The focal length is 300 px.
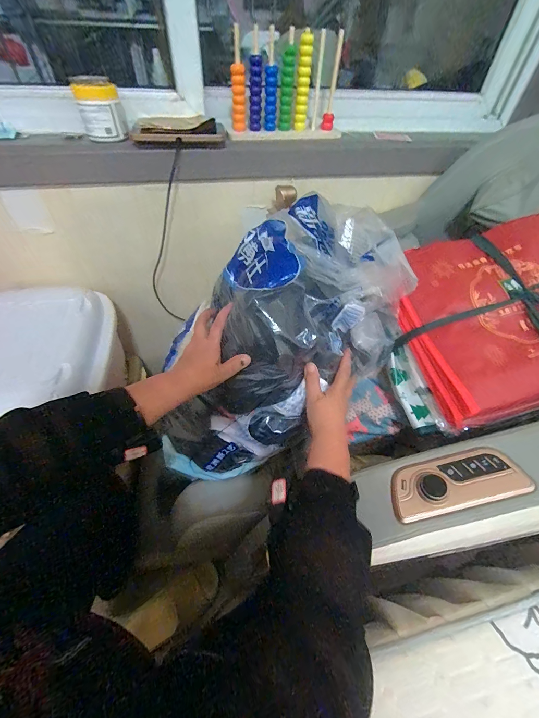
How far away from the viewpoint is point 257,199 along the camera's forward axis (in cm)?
72.3

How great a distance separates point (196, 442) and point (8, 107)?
742mm

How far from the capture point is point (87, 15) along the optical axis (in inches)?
56.86

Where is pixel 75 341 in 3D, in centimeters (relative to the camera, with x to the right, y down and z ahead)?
(-39.6, -3.6, 61.1)

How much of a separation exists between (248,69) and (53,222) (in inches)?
20.50

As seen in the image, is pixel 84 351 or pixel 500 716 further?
pixel 84 351

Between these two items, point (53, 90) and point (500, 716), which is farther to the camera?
point (53, 90)

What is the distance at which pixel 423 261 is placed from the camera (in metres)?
0.51

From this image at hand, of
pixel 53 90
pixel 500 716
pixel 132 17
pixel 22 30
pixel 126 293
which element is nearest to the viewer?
pixel 500 716

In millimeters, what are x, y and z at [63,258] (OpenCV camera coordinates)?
(-509, -248, 742)

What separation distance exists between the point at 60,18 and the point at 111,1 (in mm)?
247

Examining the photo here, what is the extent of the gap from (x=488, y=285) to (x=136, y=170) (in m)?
0.70

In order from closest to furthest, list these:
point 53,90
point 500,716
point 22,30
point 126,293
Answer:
point 500,716
point 53,90
point 126,293
point 22,30

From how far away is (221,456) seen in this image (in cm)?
51.8

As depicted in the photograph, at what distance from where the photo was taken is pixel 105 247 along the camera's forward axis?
0.75m

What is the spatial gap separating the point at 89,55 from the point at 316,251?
2.31 metres

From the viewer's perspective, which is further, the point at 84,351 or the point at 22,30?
the point at 22,30

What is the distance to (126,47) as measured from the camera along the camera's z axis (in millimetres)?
1706

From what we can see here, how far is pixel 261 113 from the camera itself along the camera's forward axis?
646 mm

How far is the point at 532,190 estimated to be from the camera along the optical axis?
66.5 cm

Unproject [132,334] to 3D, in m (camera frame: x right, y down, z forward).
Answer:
(-0.414, -0.075, 0.904)

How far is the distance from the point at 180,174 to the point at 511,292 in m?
0.66

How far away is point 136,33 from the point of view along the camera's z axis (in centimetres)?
163.7
